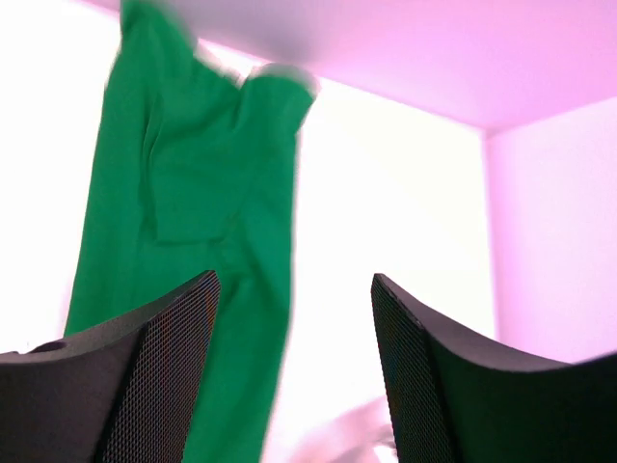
[request] Does the spot at pixel x=473, y=232 fall at a range of less than 300 mm from the camera? True or false?
[reply] false
[request] In three-dimensional space, how far apart are the spot at pixel x=310, y=181 and the spot at pixel x=473, y=232? Give it in mm. Tell me briefly.
[reply] About 390 mm.
[request] Report the depth value at the spot at pixel x=310, y=181. Give it in mm. Tell me briefly.
[reply] Maybe 505 mm.
